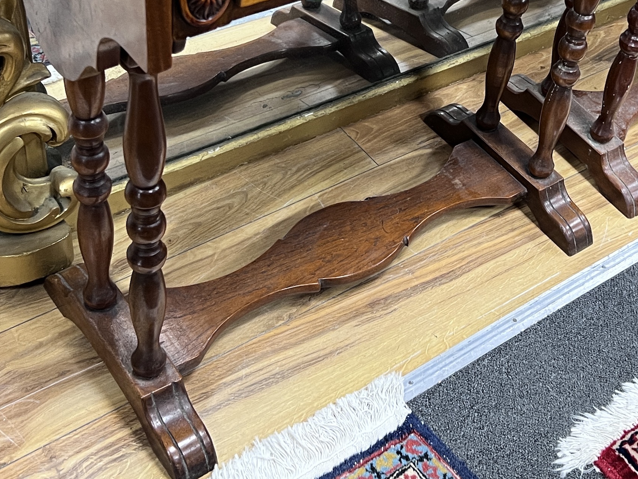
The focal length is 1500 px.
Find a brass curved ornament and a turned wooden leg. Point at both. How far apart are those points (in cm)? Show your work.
Brass curved ornament: at (4, 112), depth ≈ 164.6 cm
Turned wooden leg: at (145, 219), depth ≈ 146.8 cm
Difference in the image plane ≈ 21.5 cm
Depth difference = 164.6 − 146.8 = 17.8 cm
Total distance = √(difference in the image plane² + depth difference²) = √(21.5² + 17.8²) = 27.9 cm
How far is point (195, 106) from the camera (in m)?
1.930
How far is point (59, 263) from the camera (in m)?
1.776
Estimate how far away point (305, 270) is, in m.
1.762
